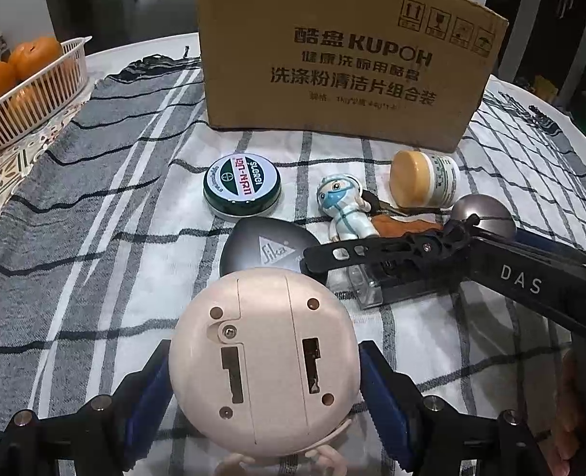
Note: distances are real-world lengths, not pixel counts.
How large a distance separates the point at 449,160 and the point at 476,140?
160 millimetres

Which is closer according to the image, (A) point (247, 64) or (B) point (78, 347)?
(B) point (78, 347)

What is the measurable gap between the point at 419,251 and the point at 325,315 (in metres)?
0.073

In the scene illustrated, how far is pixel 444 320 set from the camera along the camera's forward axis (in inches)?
5.94

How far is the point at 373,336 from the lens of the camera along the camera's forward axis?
0.143 meters

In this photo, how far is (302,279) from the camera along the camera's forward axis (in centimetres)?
10.5

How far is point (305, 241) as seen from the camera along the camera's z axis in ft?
0.475

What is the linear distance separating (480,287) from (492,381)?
0.062m

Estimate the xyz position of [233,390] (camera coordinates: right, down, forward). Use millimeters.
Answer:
(-17, 46, 79)

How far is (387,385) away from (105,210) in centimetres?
20.3

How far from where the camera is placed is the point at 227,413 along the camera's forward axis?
0.251 ft

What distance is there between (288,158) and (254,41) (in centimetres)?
9.3

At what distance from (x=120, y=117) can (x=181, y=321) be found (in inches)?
10.51

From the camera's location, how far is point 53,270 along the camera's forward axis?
14.8cm

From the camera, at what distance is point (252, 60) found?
7.25 inches

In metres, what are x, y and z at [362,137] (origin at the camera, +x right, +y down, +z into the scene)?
(0.062, -0.090, 0.247)

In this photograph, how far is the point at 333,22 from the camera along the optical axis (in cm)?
15.9

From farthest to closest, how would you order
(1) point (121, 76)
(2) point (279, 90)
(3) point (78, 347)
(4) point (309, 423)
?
(1) point (121, 76)
(2) point (279, 90)
(3) point (78, 347)
(4) point (309, 423)

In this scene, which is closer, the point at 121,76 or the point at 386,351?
the point at 386,351

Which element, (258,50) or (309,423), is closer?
(309,423)

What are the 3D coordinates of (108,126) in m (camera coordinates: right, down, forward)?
(-0.184, -0.121, 0.246)

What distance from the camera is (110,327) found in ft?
0.432

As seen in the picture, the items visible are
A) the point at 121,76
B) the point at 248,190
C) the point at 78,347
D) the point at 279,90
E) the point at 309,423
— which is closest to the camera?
the point at 309,423
